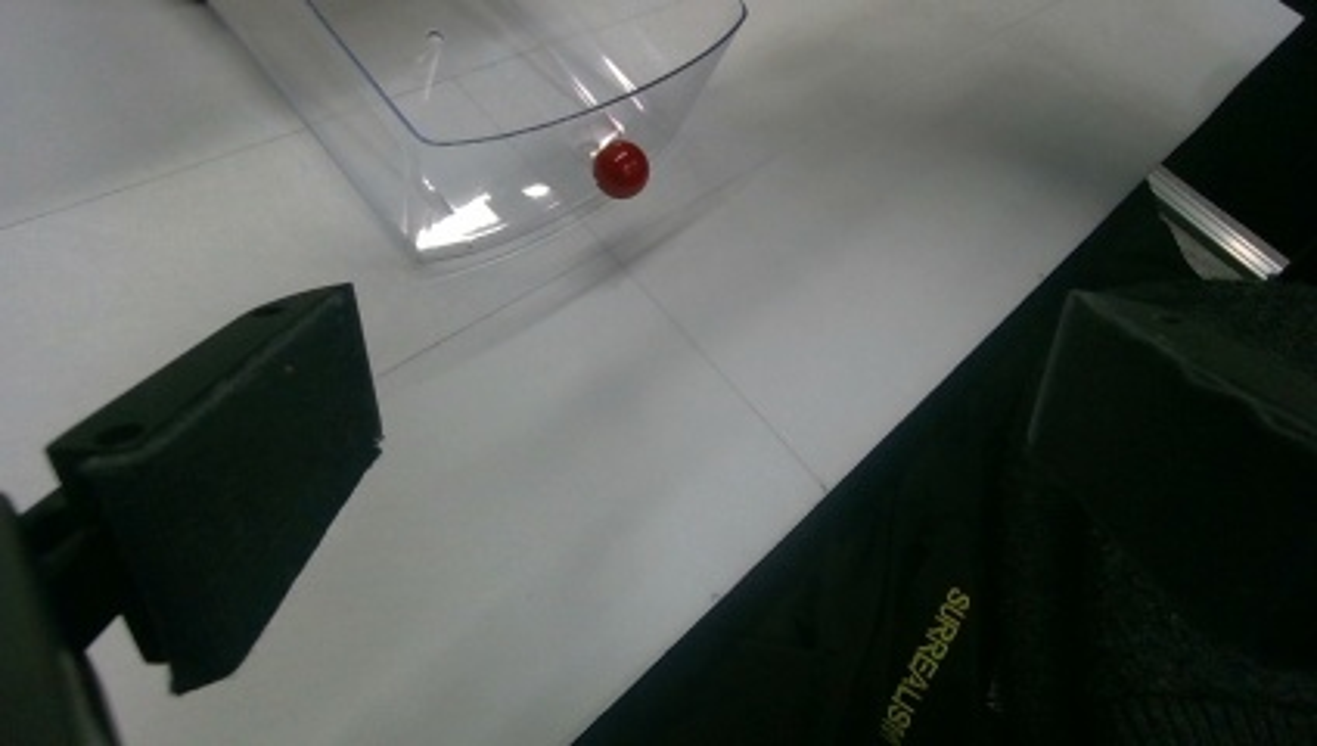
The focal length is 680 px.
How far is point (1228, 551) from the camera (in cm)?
6.8
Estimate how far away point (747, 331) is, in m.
0.228
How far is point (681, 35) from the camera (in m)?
0.294
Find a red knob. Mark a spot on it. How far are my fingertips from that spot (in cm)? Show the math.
Where the fingertips would meet: pixel (688, 344), depth ≈ 10.8 cm
Red knob: pixel (619, 163), depth ≈ 20.0 cm
Forward = object depth − fingertip depth = 20.0 − 10.8 = 9.2 cm
Right of the fingertips ≈ -1.6 cm
Down from the fingertips ≈ -5.8 cm
Straight-line distance = √(forward² + right² + down²) = √(9.2² + (-1.6)² + (-5.8)²) = 11.0 cm
